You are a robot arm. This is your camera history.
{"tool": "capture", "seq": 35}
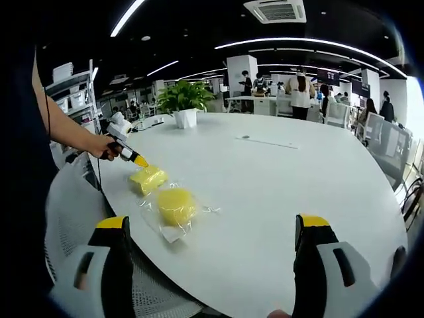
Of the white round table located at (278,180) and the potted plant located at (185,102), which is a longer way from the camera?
the potted plant

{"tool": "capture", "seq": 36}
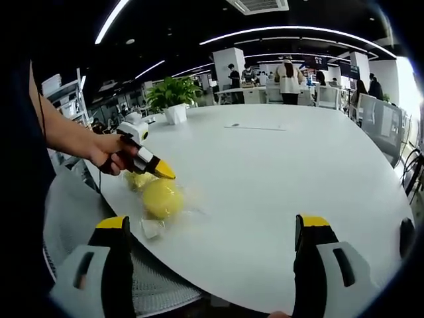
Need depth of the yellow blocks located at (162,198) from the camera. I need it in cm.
roughly 24.5 cm

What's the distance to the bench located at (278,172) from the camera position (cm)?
roughly 30.4 cm

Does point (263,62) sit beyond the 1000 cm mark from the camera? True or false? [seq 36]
false

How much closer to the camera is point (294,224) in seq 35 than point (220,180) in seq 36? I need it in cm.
11.4 cm

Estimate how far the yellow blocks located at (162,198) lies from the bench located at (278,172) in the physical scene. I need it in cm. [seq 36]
roughly 26.1 cm

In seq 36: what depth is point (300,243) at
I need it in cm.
roughly 6.4 cm

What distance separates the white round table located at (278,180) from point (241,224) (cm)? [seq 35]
roughly 17.2 cm

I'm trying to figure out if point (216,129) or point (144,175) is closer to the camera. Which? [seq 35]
point (144,175)

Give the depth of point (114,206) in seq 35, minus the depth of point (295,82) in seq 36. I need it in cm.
-168.3 cm

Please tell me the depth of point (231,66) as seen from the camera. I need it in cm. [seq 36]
roughly 465.8 cm

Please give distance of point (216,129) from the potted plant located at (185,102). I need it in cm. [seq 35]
roughly 26.2 cm

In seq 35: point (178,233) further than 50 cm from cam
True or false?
false

